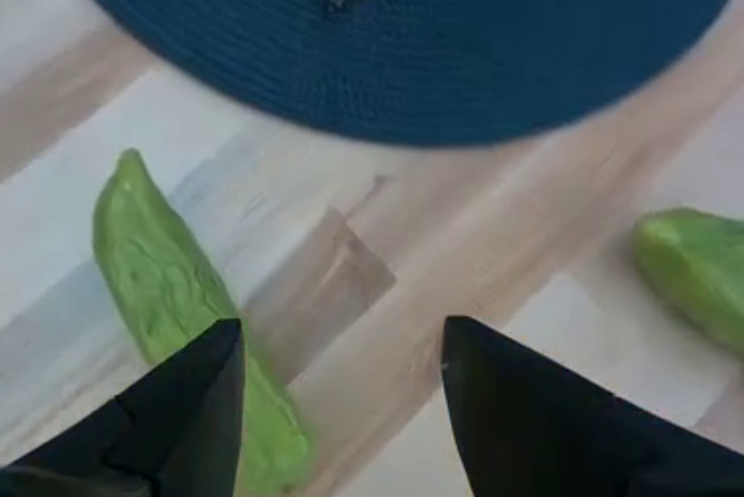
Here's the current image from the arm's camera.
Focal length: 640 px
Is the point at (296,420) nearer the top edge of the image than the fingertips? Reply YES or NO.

NO.

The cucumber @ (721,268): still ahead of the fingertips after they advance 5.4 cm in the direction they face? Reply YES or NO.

YES.

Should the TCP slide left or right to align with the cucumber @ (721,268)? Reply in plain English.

With respect to the fingers, the cucumber @ (721,268) is located on the right.

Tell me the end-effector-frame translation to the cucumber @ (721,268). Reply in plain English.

The hand-frame displacement from the fingertips to the cucumber @ (721,268) is 15.7 cm right, 3.8 cm down and 12.7 cm forward.

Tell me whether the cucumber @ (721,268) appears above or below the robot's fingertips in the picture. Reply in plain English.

In the picture, the cucumber @ (721,268) is above the robot's fingertips.

